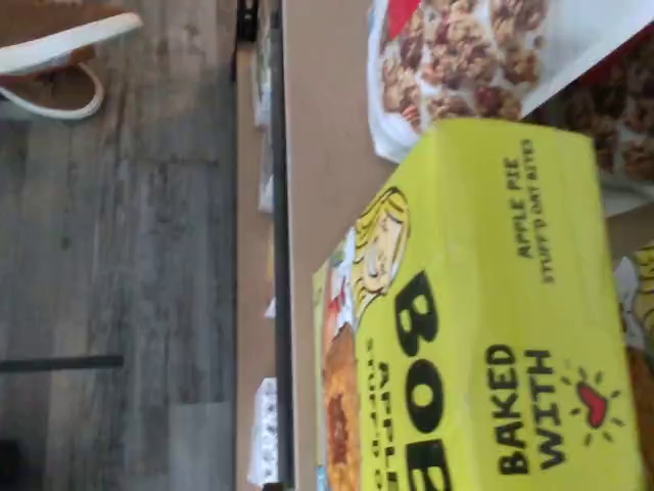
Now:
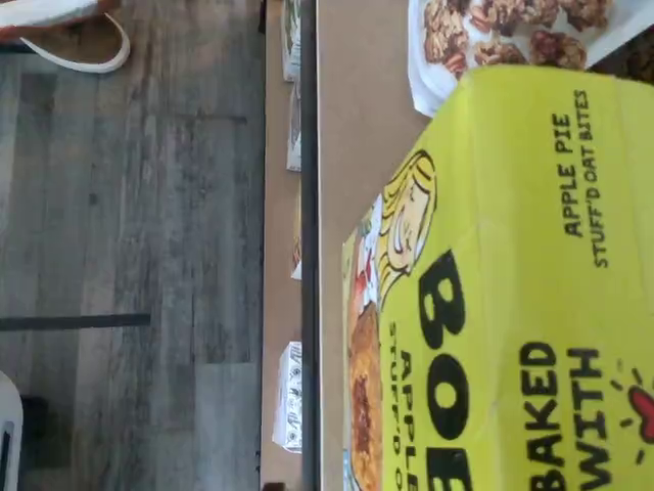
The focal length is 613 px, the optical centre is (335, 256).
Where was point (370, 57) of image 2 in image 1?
[335, 107]
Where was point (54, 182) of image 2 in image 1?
[27, 227]
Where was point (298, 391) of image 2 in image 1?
[274, 426]
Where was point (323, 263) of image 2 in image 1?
[295, 293]
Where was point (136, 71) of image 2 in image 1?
[109, 117]
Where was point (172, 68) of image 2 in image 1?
[145, 114]
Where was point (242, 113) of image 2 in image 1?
[215, 158]
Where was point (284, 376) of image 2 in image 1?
[259, 414]
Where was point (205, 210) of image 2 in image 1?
[179, 251]
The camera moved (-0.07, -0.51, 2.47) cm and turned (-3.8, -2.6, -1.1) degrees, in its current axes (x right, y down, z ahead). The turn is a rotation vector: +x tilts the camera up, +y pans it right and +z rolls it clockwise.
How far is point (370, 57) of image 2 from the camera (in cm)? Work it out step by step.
Match in image 1: (335, 107)
Lens distortion: small
Corrected for the turn = (335, 107) rotated by (3.8, 2.6, 1.1) degrees = (366, 63)
Disparity in y = 63 - 57 = 6 px, too small to triangulate
Depth ≈ 31.2 cm
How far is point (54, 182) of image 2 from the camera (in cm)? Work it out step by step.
Match in image 1: (27, 227)
Lens distortion: small
Corrected for the turn = (27, 227) rotated by (3.8, 2.6, 1.1) degrees = (60, 182)
Disparity in x = 60 - 54 = 6 px, too small to triangulate
Depth ≈ 100.6 cm
